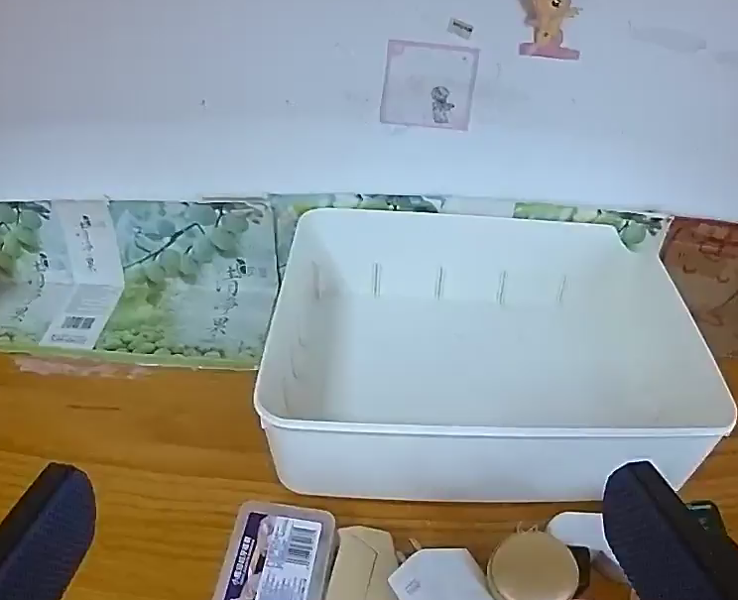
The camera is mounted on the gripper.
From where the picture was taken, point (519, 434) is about 33.7 centimetres away.
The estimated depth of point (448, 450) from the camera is 34.6 centimetres.
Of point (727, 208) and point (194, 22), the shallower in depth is point (194, 22).
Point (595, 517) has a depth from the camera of 36.2 centimetres.
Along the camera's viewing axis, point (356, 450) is 35.0 centimetres out.
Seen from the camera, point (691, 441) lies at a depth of 34.0 centimetres.
